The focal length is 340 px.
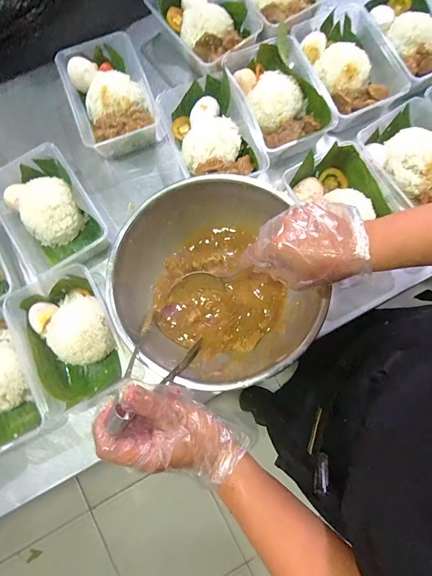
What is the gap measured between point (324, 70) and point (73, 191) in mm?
410

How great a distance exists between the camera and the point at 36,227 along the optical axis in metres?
0.47

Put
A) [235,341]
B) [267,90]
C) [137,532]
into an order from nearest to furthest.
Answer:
[235,341] < [267,90] < [137,532]

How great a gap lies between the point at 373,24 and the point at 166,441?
2.078 ft

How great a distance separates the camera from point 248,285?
46.0 cm

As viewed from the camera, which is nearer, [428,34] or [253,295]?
[253,295]

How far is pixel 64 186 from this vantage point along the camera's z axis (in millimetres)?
479

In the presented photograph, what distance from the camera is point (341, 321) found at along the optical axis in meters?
0.47

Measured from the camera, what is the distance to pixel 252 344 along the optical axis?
442 mm

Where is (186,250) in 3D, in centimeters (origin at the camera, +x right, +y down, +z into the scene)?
(-4.2, -5.3, 48.3)

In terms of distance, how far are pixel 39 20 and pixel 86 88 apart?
0.12 metres

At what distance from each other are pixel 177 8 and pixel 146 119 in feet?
0.70

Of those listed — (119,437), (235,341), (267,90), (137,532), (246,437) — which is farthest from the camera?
(137,532)

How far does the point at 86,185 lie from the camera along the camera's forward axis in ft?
1.70

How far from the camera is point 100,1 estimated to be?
524mm

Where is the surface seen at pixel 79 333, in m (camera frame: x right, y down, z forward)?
(-0.170, 0.057, 0.422)

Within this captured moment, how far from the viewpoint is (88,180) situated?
1.695 feet

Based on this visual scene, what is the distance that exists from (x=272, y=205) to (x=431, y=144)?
24.4 centimetres

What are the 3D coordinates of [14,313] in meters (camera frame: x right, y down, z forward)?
(-0.258, 0.033, 0.434)

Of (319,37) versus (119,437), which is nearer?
(119,437)

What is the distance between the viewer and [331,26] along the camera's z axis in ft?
1.69

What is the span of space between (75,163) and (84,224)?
0.317 ft

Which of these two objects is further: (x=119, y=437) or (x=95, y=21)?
(x=95, y=21)
